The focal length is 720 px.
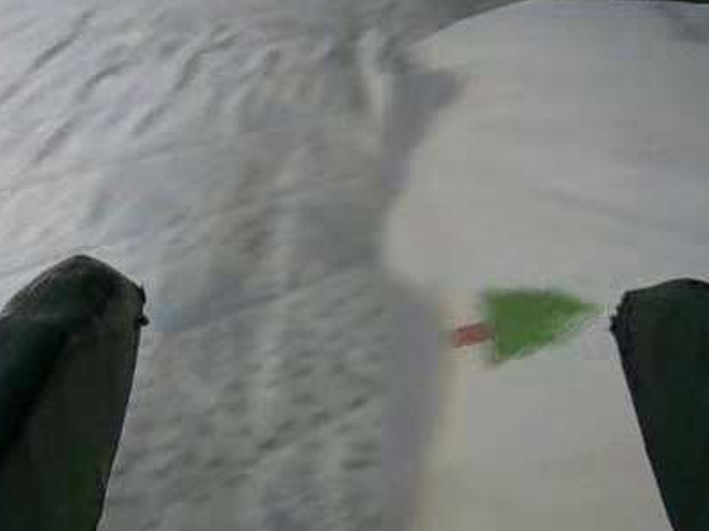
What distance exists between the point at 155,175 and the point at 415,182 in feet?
0.841

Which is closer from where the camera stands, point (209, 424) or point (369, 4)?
point (209, 424)

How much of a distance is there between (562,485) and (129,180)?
0.433 meters

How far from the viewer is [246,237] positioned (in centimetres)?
54.2

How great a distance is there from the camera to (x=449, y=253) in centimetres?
36.2

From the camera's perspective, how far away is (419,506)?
0.950 feet

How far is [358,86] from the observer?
79.7cm

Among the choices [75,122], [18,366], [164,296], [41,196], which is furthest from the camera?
[75,122]

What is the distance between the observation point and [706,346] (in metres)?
0.083

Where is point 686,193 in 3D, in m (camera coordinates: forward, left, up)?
(0.319, -0.142, 0.031)

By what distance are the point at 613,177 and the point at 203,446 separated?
9.52 inches

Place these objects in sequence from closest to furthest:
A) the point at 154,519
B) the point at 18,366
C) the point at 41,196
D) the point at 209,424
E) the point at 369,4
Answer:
the point at 18,366 < the point at 154,519 < the point at 209,424 < the point at 41,196 < the point at 369,4

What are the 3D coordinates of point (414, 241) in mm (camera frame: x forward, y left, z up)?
(397, -32, 13)

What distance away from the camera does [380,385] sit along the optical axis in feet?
1.440

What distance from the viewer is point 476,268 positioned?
13.41 inches

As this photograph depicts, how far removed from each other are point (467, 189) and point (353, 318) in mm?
140

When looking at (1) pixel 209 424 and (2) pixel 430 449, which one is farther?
(1) pixel 209 424

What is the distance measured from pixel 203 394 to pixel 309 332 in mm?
87

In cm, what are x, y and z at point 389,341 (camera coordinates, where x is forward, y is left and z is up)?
(47.3, -2.2, -4.9)

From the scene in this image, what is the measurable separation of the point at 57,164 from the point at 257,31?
1.273 ft

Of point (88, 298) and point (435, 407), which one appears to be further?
point (435, 407)

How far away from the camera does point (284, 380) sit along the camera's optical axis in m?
0.429

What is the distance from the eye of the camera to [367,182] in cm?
63.7
